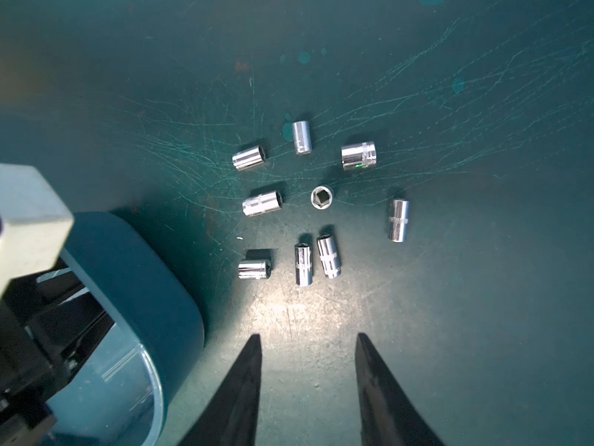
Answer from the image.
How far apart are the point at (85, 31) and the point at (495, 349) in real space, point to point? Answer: Around 36.9 cm
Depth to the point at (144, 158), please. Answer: Around 19.7 cm
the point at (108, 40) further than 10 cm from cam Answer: Yes
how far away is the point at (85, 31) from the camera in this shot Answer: Around 19.0 cm
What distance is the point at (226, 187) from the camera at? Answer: Around 18.8 cm
